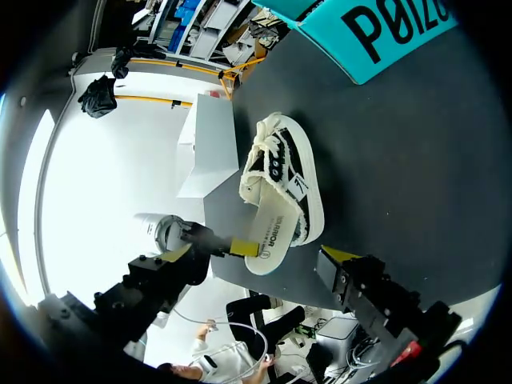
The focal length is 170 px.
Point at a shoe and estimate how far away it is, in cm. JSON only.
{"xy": [280, 184], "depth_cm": 23.9}
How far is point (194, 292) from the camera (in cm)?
140.3
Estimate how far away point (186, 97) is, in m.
1.95
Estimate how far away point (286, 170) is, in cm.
25.9
